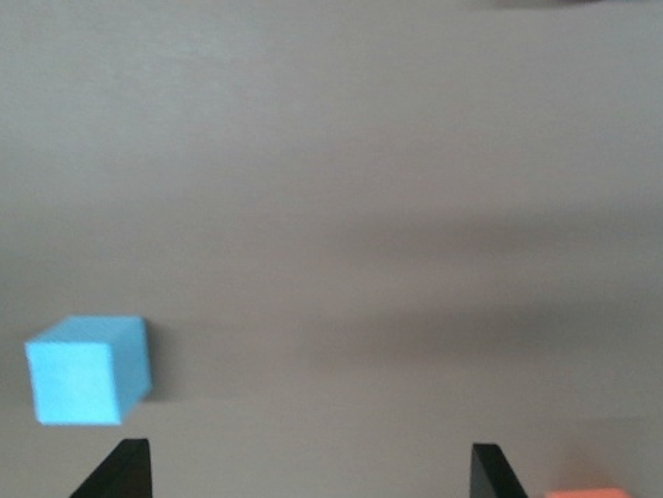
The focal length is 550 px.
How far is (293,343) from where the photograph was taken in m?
0.435

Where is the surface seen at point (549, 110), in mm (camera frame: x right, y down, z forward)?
(157, -100, 386)

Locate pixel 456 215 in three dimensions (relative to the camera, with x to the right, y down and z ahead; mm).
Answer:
(94, -25, 406)

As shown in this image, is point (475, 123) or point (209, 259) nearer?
point (475, 123)

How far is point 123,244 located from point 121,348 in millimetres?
80

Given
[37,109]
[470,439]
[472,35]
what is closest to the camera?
[472,35]

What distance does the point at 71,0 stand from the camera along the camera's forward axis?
391 mm

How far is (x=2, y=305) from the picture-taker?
443mm

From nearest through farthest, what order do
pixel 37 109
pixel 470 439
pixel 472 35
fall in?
pixel 472 35 → pixel 37 109 → pixel 470 439

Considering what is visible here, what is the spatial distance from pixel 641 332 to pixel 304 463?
0.292 metres

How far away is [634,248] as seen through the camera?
1.319 feet

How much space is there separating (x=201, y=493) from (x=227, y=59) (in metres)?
0.355

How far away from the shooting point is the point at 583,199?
1.303ft

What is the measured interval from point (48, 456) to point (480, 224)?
1.345 ft

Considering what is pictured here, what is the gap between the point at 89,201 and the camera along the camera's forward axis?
421 millimetres

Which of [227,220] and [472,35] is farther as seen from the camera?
[227,220]

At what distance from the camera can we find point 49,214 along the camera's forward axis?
0.424m

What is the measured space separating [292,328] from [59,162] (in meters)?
0.216

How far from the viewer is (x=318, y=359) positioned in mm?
436

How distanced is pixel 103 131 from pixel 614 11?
1.229 feet

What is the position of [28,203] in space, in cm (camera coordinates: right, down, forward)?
(-23.1, -3.5, 42.3)

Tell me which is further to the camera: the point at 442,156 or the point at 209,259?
the point at 209,259

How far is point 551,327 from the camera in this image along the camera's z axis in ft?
1.374
